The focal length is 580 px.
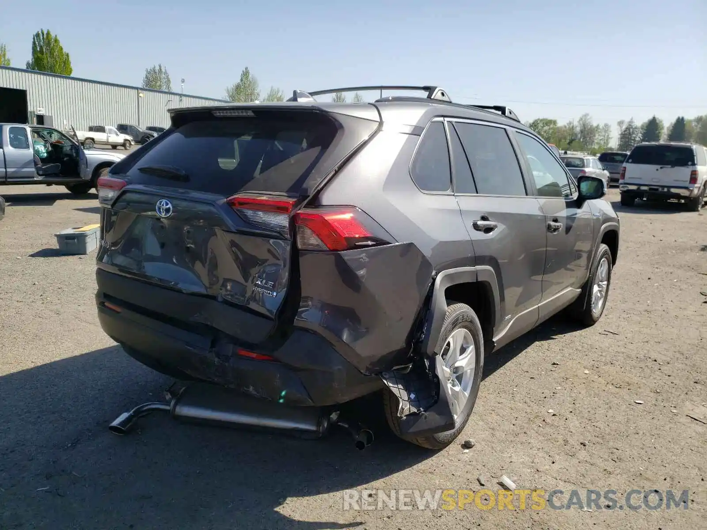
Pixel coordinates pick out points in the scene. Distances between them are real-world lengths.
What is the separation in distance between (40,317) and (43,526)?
327 centimetres

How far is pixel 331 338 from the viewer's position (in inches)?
104

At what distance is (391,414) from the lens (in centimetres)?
308

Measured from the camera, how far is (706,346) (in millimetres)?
5438

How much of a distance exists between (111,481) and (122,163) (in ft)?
5.93

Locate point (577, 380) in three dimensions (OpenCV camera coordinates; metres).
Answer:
(1.76, 0.90, 4.57)

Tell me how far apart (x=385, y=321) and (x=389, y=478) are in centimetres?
94

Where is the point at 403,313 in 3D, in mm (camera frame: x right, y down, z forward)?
(248, 241, 2900)

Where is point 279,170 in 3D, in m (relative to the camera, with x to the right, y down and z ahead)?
(-0.35, -0.45, 2.79)

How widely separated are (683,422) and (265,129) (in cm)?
332

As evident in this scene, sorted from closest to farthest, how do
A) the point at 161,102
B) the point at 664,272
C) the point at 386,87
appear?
the point at 386,87 → the point at 664,272 → the point at 161,102

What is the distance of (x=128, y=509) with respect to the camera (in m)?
2.77

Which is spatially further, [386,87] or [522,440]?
[386,87]

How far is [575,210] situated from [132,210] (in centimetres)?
359

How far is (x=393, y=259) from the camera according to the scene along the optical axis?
2.82m

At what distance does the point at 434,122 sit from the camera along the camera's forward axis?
11.4 ft

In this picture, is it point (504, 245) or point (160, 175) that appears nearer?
point (160, 175)

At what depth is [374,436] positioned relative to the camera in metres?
3.56

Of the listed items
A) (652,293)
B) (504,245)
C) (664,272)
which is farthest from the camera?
(664,272)

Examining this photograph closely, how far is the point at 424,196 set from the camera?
3.15m

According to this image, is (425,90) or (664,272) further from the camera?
(664,272)

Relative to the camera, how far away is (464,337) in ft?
11.4

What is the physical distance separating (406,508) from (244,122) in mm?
2178
